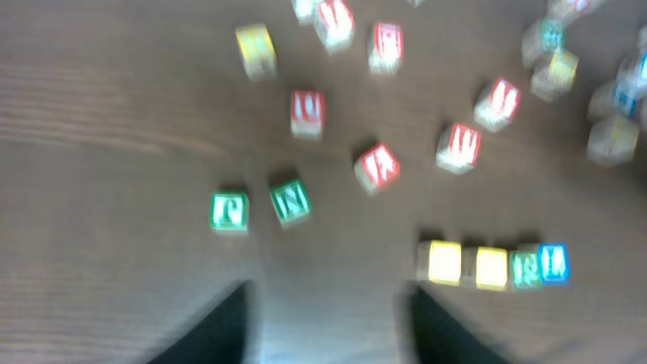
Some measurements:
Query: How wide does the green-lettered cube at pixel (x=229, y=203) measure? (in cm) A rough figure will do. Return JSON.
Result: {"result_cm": 3}
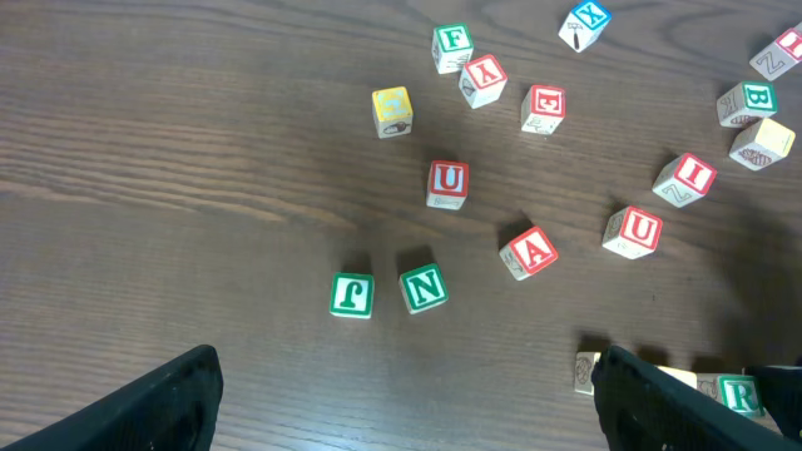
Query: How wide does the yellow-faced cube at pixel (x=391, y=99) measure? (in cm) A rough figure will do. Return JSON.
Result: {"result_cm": 3}
